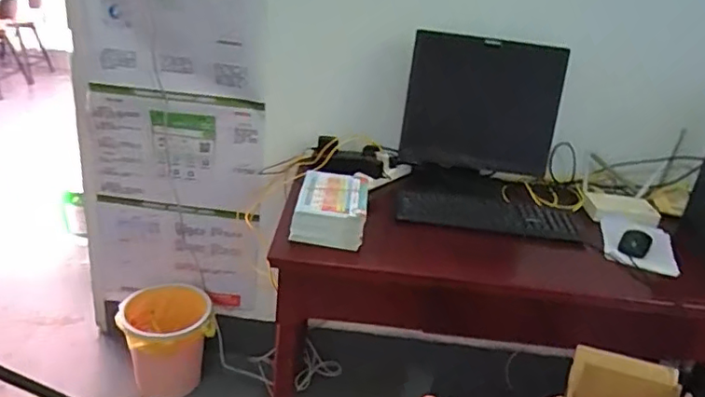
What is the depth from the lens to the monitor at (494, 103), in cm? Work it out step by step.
Opposite edges: (406, 95), (558, 114)
Real size across the line of sight ~ 39.1 cm
Size in pixels = sqrt((558 - 406)**2 + (114 - 95)**2) = 153 px
Focal length ~ 570 px
Depth = focal length * real size / size in pixels = 570 * 39.1 / 153 = 145.7 cm
